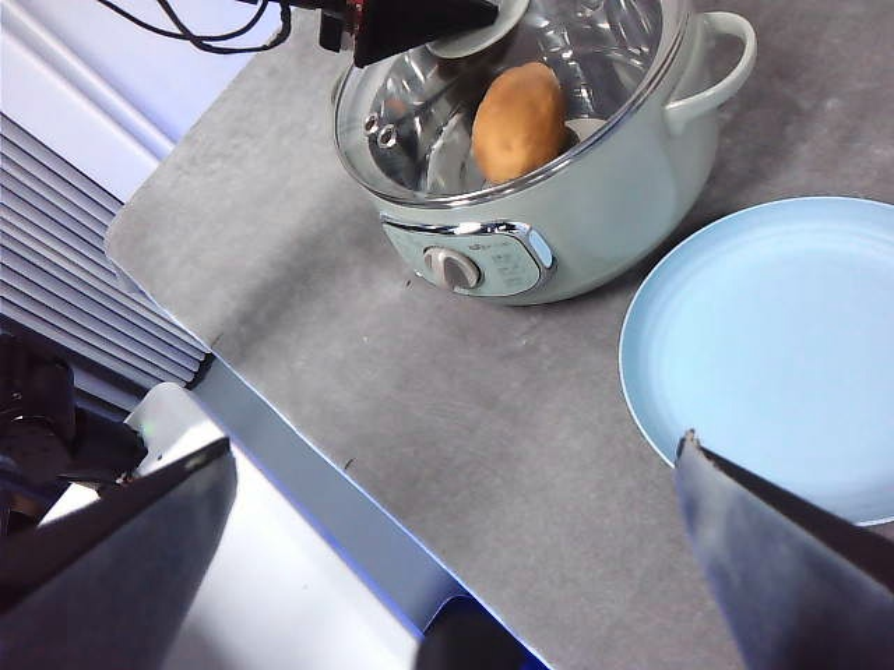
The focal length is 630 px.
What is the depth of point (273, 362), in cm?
55.9
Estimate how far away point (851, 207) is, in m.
0.379
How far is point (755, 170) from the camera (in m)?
0.446
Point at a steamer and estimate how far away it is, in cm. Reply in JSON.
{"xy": [559, 210], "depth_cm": 36.1}
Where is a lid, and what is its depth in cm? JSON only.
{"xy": [421, 126], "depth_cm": 49.2}
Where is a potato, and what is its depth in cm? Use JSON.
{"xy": [520, 117], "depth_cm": 41.7}
